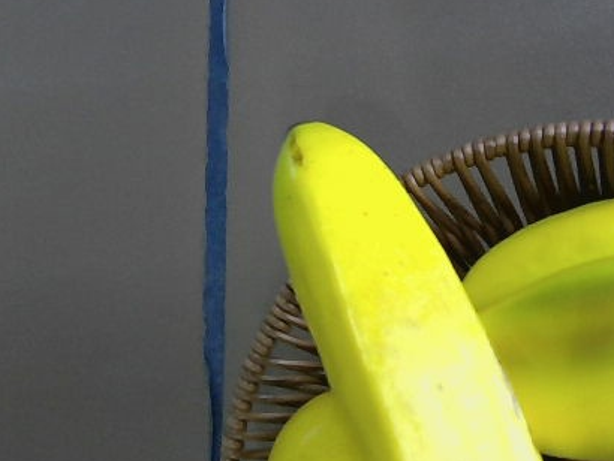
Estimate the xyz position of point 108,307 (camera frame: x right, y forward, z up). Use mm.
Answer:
(-84, 304, -33)

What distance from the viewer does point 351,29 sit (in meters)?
0.27

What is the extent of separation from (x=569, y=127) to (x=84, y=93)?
0.22 meters

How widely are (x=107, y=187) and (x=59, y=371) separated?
3.26 inches

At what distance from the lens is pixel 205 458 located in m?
0.28

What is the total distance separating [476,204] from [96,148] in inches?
7.02

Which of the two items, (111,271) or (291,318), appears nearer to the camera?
(291,318)

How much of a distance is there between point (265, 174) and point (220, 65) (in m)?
0.05

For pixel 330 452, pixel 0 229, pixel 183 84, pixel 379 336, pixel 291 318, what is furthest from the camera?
pixel 0 229

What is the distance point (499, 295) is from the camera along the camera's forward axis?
0.596ft

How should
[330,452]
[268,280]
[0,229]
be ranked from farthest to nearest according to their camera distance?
[0,229] > [268,280] > [330,452]

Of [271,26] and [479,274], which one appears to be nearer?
[479,274]

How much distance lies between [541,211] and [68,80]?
0.22m

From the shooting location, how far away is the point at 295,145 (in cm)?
18.4

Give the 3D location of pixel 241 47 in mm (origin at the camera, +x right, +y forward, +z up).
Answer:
(-26, 287, 75)

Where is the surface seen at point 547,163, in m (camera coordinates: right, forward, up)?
(0.071, 0.200, 0.020)

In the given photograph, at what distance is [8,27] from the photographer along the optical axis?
0.34m

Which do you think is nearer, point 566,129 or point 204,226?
point 566,129

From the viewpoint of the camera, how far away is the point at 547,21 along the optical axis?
239mm

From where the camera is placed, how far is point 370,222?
0.16m

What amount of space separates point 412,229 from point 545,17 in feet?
0.40

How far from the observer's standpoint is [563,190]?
0.20 metres

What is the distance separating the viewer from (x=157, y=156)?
0.30 m
